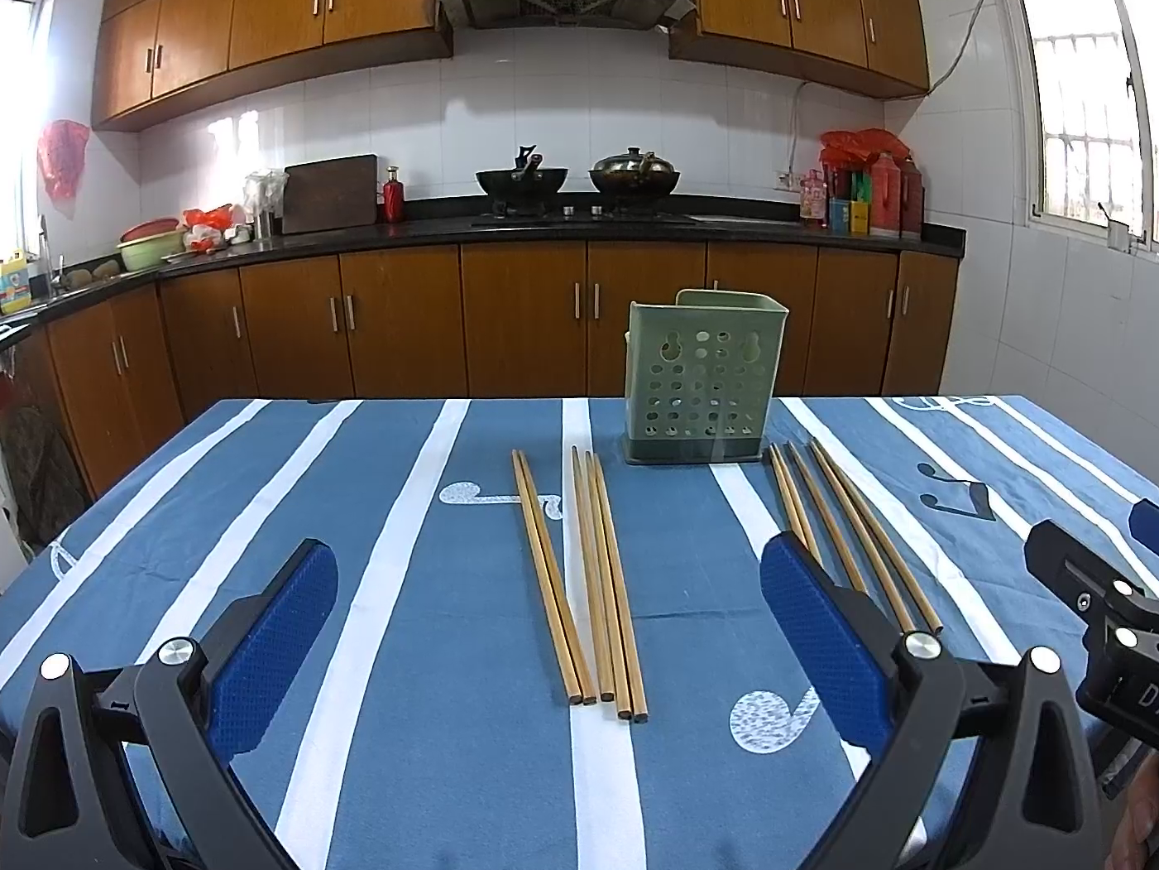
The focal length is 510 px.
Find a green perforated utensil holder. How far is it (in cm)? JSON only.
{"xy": [705, 354], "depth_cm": 41.2}
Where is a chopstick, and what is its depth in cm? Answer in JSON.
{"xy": [883, 537], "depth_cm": 31.9}
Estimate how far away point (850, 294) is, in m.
1.59
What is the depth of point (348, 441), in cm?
49.2
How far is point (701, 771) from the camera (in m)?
0.18
